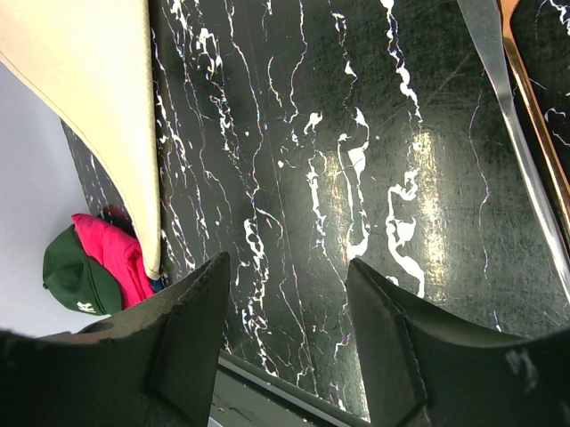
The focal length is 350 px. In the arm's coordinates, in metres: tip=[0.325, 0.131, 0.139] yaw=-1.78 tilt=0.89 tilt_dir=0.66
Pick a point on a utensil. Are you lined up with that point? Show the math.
Utensil: pixel (482, 15)
Where the gripper would land if lowered straight down: (415, 199)
Offset right in the picture ≈ 0.027 m
Offset up in the picture ≈ 0.106 m
Picture right, in the arm's axes = (cos(yaw), sin(yaw)) = (cos(-1.78), sin(-1.78)) = (-0.208, -0.978)
Picture up, in the arm's axes = (-sin(yaw), cos(yaw)) = (0.978, -0.208)
Move = offset right × picture right + offset up × picture up = 0.027 × (-0.208, -0.978) + 0.106 × (0.978, -0.208) = (0.098, -0.048) m
Target = tip + move = (0.325, 0.131) + (0.098, -0.048) = (0.423, 0.083) m
Distance to move = √(0.098² + (-0.048)²) = 0.109 m
Lined up (within 0.02 m)? 0.109 ≥ 0.02, so no
